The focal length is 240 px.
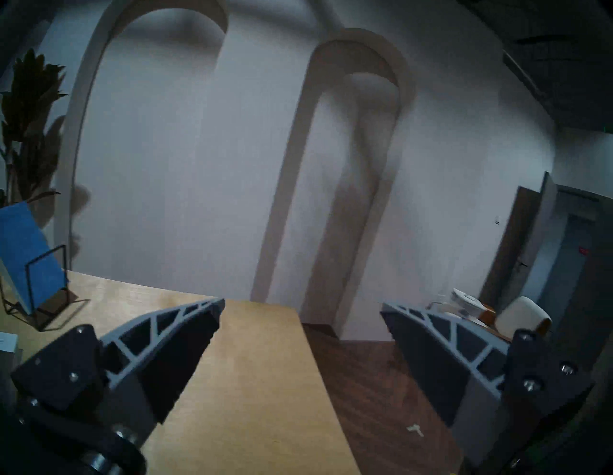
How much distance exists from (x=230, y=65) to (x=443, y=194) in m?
1.722

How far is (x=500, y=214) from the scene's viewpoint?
7.493ft

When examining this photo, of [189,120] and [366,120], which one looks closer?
[189,120]

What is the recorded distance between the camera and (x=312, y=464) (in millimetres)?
286

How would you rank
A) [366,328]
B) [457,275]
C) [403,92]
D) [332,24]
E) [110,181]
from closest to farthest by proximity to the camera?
[332,24] < [110,181] < [403,92] < [366,328] < [457,275]

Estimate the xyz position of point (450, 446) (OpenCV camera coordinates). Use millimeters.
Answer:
(840, 1186, 1031)

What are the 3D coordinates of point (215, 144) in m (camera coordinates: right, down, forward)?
(-0.487, -0.522, 1.255)

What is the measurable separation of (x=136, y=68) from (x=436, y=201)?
89.36 inches

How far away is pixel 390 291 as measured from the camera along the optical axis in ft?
6.142

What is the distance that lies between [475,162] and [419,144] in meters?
0.634

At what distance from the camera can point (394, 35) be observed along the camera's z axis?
4.321ft

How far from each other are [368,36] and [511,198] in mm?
2311

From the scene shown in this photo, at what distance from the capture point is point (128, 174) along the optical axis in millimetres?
1323

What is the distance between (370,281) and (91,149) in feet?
6.953

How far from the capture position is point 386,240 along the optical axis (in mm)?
1725

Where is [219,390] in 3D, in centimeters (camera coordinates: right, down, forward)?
(-14.4, 26.2, 37.3)

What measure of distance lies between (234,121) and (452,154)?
1603 millimetres

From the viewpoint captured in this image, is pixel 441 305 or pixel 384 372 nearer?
pixel 384 372

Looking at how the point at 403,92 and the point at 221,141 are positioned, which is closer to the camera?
the point at 221,141

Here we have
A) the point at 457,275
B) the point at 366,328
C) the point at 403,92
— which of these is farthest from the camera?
the point at 457,275

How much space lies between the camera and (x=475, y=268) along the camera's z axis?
7.850ft

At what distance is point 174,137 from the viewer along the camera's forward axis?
133.6cm

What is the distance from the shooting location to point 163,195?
141.2 centimetres
